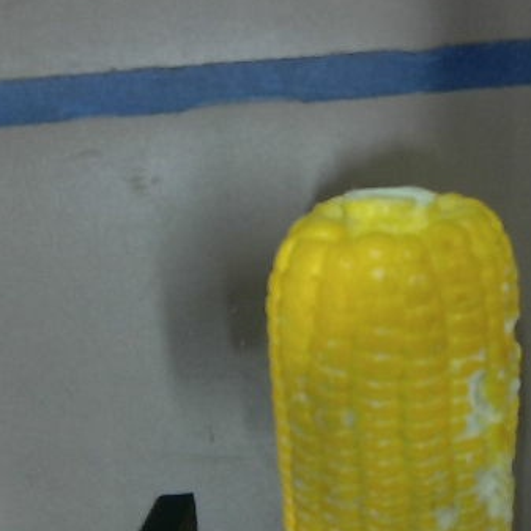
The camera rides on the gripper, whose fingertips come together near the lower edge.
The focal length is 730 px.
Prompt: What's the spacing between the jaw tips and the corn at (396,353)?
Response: Around 5.0 centimeters to the corn at (396,353).

